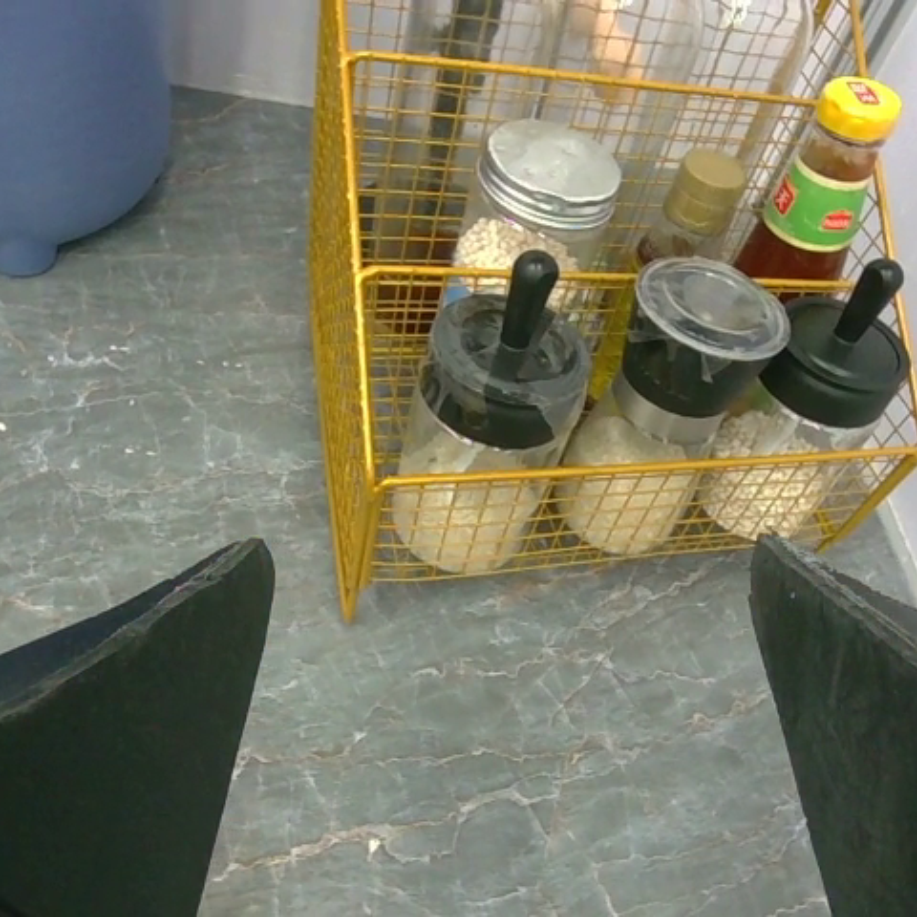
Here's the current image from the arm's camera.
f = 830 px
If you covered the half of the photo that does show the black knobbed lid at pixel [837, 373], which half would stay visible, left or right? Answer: left
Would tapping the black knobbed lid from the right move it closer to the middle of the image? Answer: yes
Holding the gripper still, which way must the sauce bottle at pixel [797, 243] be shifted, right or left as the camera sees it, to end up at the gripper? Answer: left
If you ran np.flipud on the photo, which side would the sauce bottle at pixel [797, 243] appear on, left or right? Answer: right
